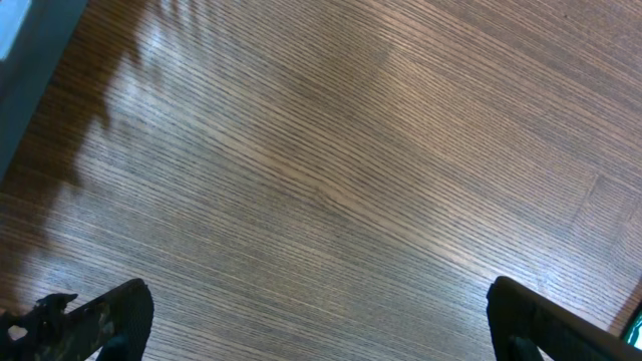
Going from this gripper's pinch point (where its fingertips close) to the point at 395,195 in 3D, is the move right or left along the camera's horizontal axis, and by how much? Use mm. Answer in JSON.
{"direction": "right", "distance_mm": 45}

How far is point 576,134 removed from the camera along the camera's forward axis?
210 millimetres

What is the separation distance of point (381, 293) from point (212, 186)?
11.9cm

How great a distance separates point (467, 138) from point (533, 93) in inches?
2.07

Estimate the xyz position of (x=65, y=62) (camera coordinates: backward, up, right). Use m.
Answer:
(-0.168, 0.062, -0.133)

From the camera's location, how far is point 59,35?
158 millimetres

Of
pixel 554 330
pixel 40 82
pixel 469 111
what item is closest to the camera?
pixel 554 330

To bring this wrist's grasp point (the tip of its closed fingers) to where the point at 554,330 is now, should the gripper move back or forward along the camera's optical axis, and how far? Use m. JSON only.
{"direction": "back", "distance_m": 0.030}

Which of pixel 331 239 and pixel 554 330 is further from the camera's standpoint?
pixel 331 239

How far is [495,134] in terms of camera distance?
20.2 cm

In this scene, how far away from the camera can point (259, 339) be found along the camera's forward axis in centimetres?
19.0

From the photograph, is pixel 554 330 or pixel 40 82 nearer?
pixel 554 330

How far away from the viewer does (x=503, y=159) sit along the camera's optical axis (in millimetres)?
204

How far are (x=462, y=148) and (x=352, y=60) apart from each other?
0.282 ft

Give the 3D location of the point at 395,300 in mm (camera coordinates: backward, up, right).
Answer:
(-200, -73, 45)

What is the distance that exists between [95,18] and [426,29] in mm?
182

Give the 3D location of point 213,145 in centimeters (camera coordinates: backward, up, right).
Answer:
(-18.0, 2.0, -6.0)

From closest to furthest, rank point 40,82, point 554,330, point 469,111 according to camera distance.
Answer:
point 554,330, point 40,82, point 469,111

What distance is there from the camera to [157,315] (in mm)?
182

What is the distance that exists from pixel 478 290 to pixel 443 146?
95 mm

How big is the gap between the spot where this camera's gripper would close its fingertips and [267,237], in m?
0.097

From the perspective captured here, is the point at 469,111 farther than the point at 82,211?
Yes

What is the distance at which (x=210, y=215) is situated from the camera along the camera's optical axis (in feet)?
0.598

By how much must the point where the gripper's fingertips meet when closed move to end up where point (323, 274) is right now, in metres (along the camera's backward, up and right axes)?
(-0.098, -0.021, 0.002)

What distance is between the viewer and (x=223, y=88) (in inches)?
7.05

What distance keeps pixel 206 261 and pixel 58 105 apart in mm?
112

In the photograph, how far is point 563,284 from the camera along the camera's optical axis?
0.216 m
